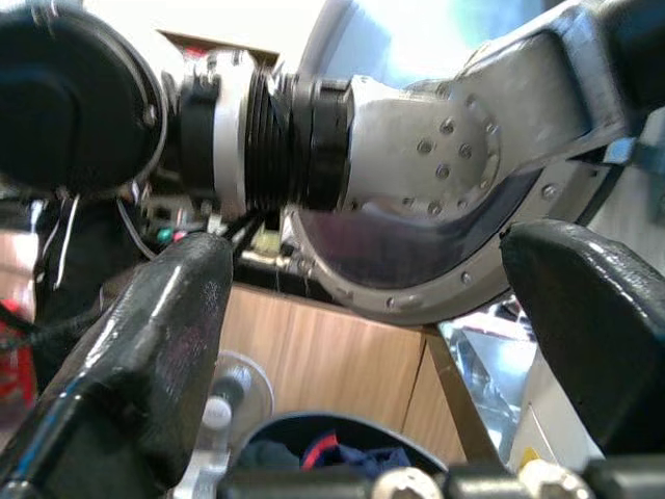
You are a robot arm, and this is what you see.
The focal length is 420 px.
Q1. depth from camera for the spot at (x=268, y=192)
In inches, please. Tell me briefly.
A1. 6.7 in, roughly.

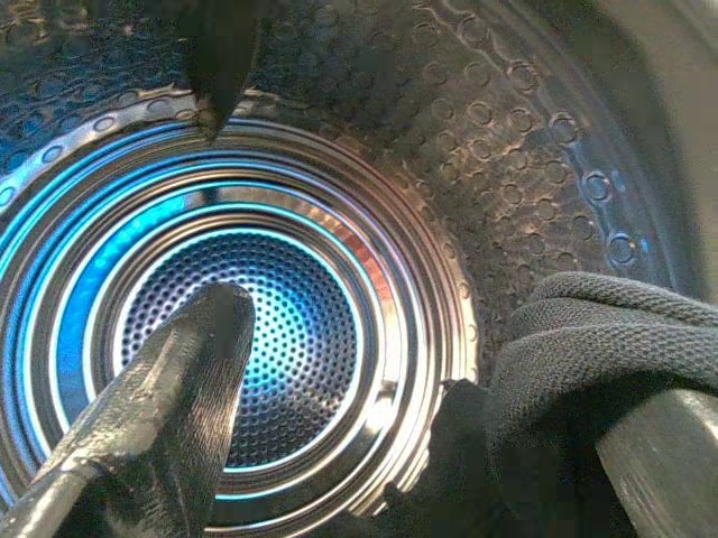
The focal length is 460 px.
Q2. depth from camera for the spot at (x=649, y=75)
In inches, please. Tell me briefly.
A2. 9.7 in, roughly.

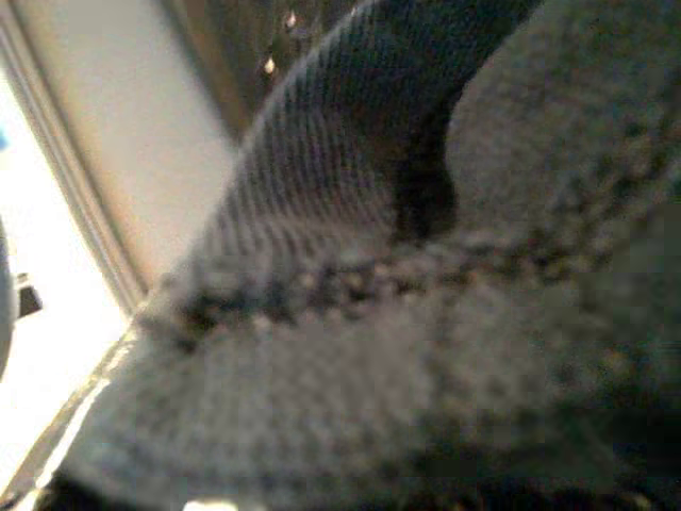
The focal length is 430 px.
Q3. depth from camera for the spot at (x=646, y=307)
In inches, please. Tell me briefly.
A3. 2.3 in, roughly.

